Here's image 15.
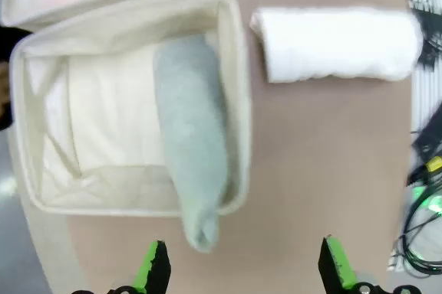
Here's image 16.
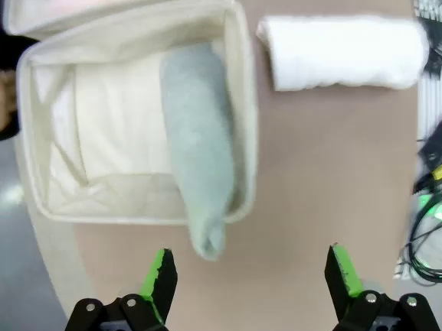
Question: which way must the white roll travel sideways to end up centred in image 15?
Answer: left

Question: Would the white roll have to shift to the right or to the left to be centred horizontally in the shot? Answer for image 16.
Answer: left

